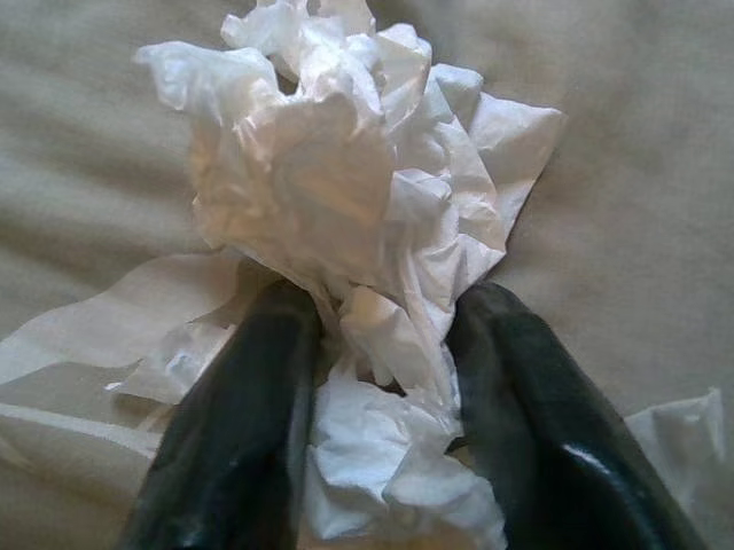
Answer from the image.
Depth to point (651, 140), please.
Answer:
4.1 inches
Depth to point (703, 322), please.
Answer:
4.1 inches
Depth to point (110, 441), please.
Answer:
3.6 inches
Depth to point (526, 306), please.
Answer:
3.8 inches
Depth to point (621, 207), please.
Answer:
4.1 inches
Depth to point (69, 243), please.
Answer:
3.6 inches
